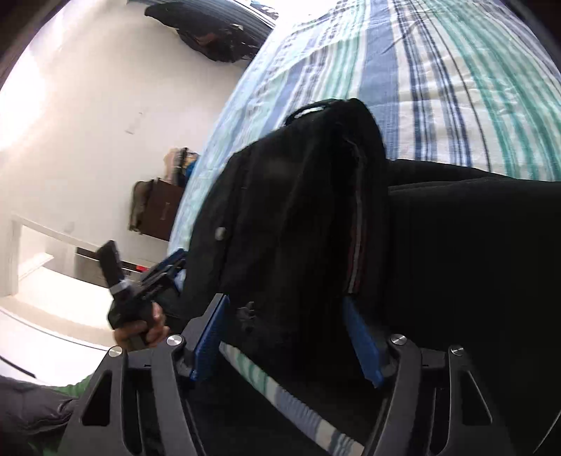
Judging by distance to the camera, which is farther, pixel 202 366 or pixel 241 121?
pixel 241 121

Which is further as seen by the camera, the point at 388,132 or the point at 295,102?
the point at 295,102

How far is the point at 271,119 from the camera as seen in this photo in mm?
319

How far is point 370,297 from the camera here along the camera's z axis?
10.0cm

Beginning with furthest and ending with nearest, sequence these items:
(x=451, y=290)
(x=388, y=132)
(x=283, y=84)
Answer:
(x=283, y=84)
(x=388, y=132)
(x=451, y=290)

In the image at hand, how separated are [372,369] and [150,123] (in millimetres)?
2240

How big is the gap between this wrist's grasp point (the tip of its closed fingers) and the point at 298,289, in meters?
0.018

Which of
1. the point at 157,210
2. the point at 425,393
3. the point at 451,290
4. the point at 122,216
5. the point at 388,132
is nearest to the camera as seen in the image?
the point at 425,393

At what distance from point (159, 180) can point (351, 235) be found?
1.589 meters

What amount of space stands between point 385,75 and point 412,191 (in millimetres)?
167

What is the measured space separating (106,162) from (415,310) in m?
2.189

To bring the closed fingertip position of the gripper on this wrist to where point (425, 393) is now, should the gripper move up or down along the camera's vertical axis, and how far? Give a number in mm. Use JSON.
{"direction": "down", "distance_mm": 18}

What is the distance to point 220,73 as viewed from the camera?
1.795 meters

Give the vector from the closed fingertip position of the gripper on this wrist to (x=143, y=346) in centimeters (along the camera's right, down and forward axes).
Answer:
(-20.3, 11.4, 10.9)

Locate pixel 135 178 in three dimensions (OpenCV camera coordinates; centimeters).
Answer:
(-132.3, -56.9, 155.0)

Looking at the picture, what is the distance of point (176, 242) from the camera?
22.03 inches

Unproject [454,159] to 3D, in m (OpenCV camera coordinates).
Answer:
(0.109, -0.053, 0.098)

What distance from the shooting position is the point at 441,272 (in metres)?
0.085

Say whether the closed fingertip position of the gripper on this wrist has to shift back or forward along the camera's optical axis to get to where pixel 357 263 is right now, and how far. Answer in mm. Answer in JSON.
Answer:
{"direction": "back", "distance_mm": 23}

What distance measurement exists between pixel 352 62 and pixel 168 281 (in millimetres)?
393

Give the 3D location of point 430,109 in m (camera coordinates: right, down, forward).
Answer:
(0.116, -0.105, 0.118)

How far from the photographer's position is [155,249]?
1.784m

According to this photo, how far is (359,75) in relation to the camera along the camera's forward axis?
7.53 inches

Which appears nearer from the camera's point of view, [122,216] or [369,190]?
[369,190]

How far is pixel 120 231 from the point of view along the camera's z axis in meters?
1.542

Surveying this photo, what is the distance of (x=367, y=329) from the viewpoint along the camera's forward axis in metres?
0.078

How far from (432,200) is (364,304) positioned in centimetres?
6.5
